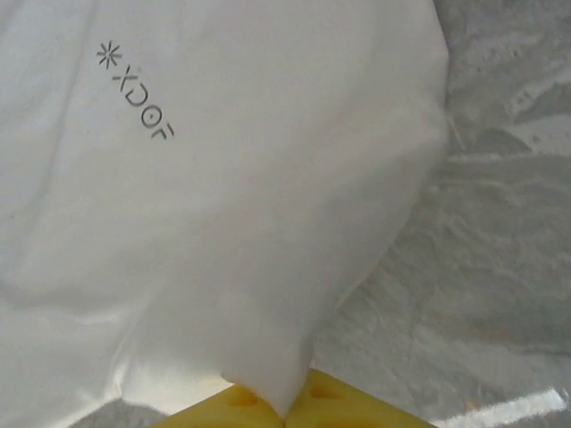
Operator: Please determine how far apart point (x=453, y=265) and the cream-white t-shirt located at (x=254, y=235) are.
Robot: Close to 4.1 in.
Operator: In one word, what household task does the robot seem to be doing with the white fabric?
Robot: Folding
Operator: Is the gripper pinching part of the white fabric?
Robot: Yes, it is
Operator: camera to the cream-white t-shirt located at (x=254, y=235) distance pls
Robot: Close to 10.0 in.
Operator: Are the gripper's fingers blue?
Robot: No, they're yellow
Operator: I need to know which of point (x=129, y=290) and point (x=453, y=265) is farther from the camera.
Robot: Farther: point (x=129, y=290)
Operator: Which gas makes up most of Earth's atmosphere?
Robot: Nitrogen
